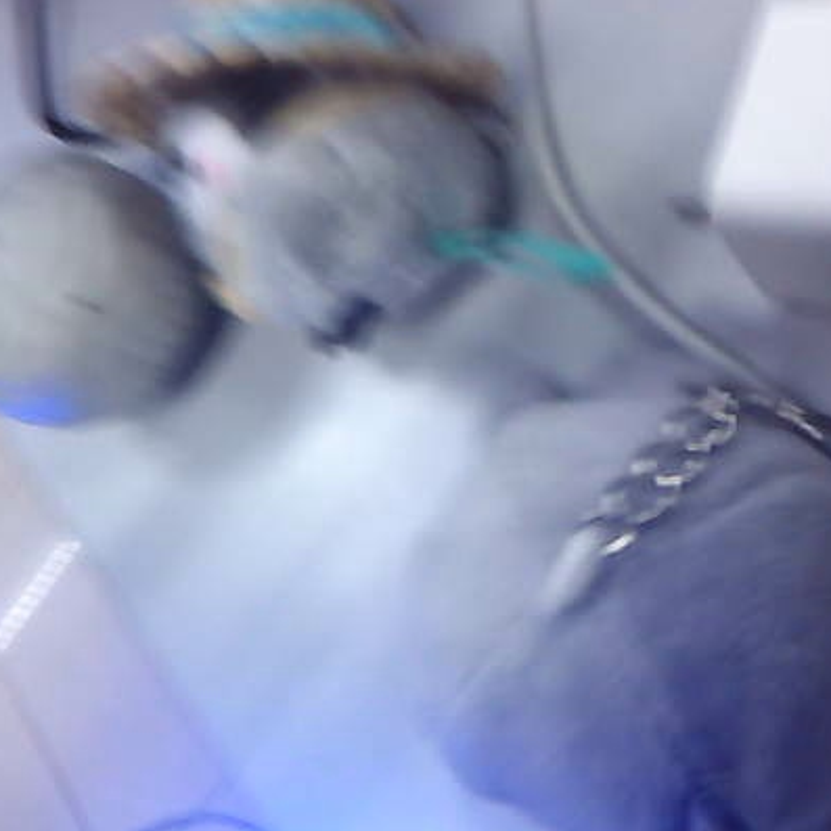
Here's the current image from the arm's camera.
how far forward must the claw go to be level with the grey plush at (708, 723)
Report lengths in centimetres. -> 0.9 cm
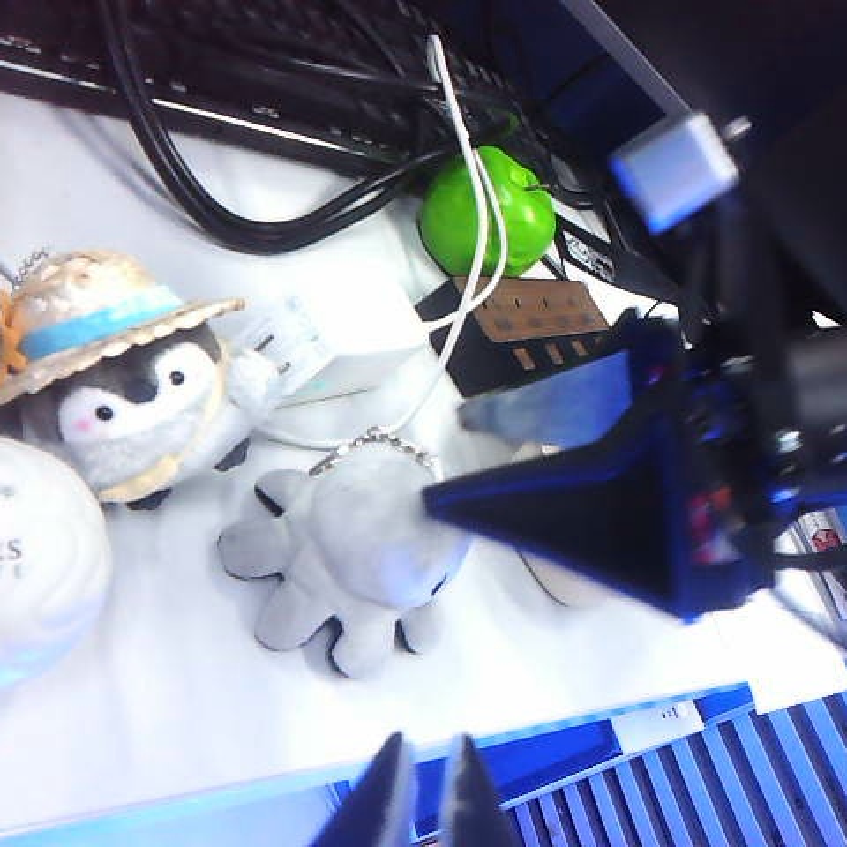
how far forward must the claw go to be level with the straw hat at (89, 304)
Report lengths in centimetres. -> 12.5 cm
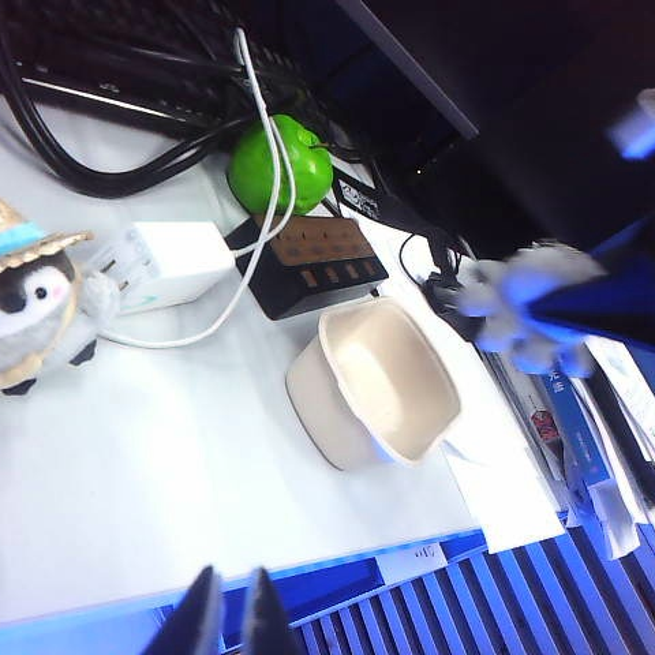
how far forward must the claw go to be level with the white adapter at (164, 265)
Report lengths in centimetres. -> 21.2 cm
